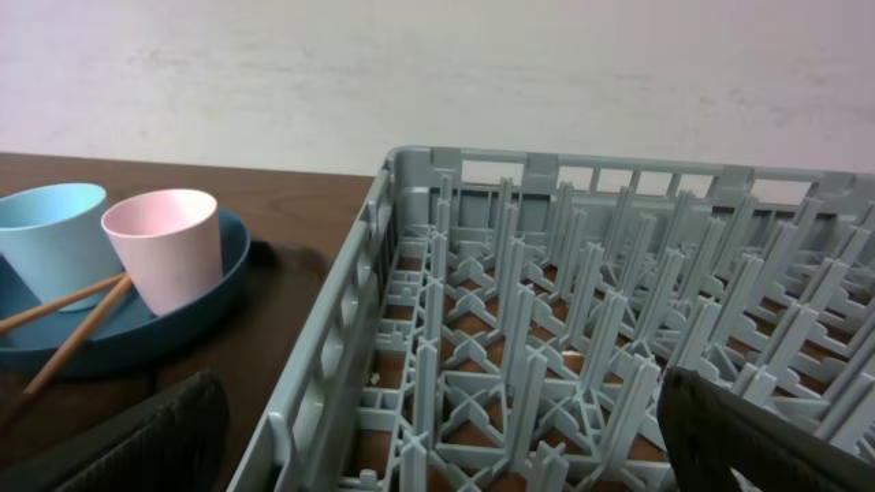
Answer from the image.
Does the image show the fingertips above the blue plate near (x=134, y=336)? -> no
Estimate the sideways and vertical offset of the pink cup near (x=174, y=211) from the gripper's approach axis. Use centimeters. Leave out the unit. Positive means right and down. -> [-20.3, 4.8]
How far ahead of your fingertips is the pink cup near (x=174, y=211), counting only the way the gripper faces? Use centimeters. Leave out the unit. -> 24.9
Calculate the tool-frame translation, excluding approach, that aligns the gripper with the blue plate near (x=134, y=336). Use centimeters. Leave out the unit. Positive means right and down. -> [-19.0, 9.8]
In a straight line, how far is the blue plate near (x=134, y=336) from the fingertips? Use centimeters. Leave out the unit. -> 26.5
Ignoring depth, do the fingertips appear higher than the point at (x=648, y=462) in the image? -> yes
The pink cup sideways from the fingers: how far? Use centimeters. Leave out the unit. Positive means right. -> -20.3
